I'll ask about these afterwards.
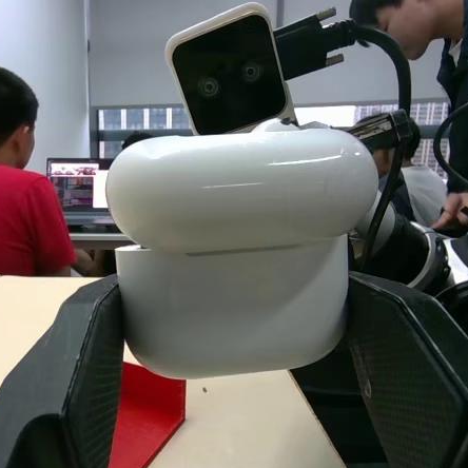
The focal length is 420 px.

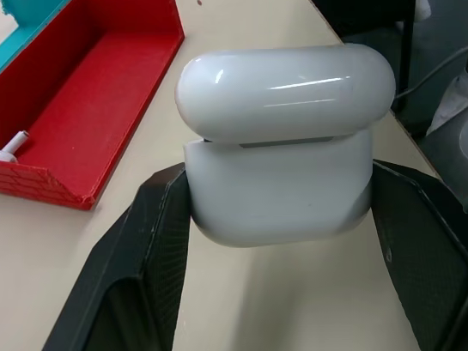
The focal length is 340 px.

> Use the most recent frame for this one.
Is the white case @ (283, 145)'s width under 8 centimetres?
Yes.
